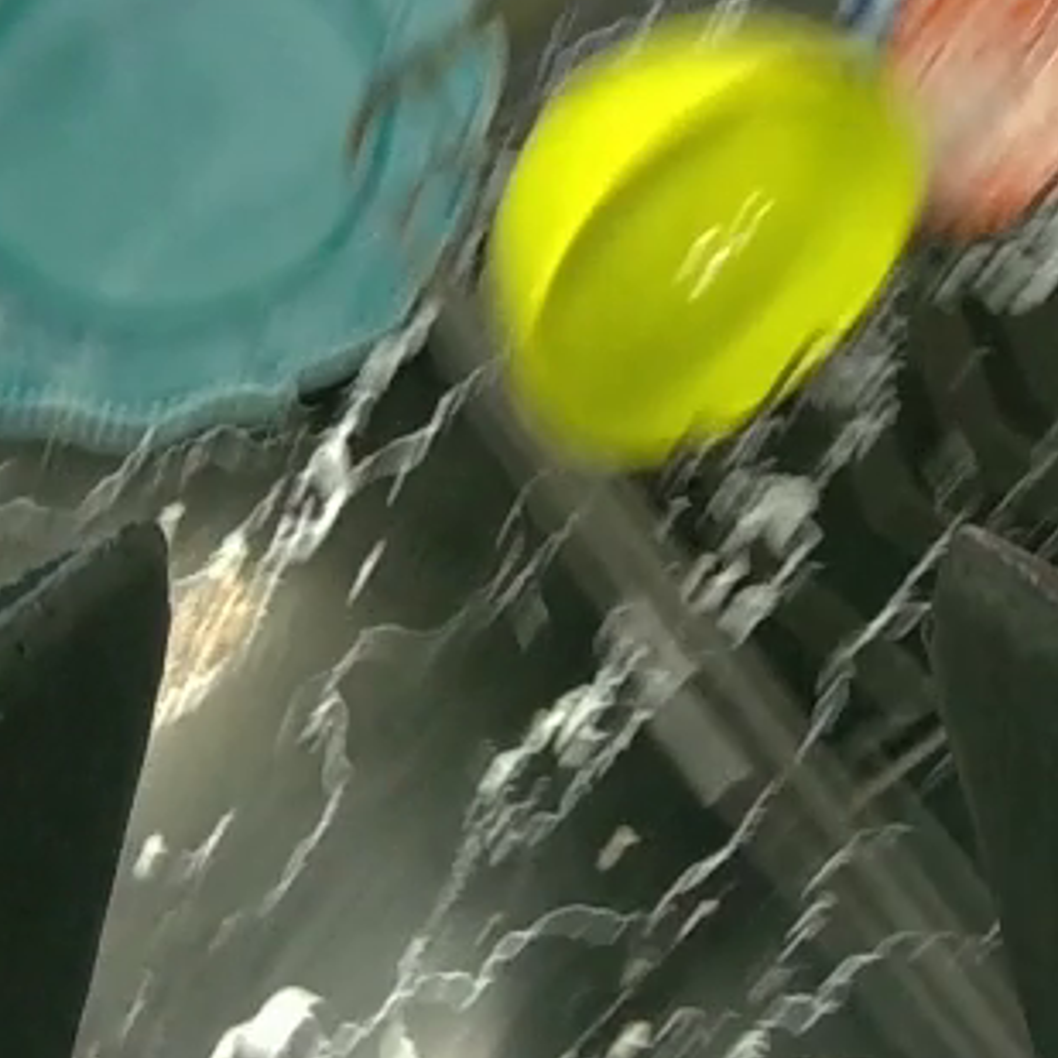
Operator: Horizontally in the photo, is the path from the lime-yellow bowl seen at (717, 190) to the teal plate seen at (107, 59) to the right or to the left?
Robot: left
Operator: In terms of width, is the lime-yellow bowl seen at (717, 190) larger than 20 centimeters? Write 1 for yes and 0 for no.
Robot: 0
